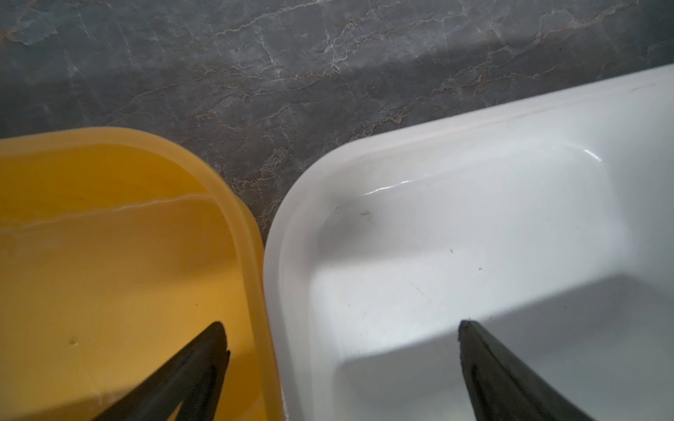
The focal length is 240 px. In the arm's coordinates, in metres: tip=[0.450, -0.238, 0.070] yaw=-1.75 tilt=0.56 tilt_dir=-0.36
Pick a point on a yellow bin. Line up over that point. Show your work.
Yellow bin: pixel (132, 243)
Spot straight below the gripper: (330, 297)
Offset right in the image ~ -0.116 m
Offset up in the image ~ 0.033 m
Image right, in the arm's axes = (cos(yaw), sin(yaw)) = (cos(-1.75), sin(-1.75)) = (-0.178, -0.984)
Image up, in the arm's axes = (-sin(yaw), cos(yaw)) = (0.984, -0.178)
Move = offset right * image right + offset up * image up = -0.116 * (-0.178, -0.984) + 0.033 * (0.984, -0.178) = (0.053, 0.108) m
Target = tip + move = (0.450, -0.238) + (0.053, 0.108) = (0.503, -0.130) m
Distance to move = sqrt(0.053**2 + 0.108**2) = 0.120 m
Lined up before the move (within 0.02 m)? 0.120 >= 0.02, so no
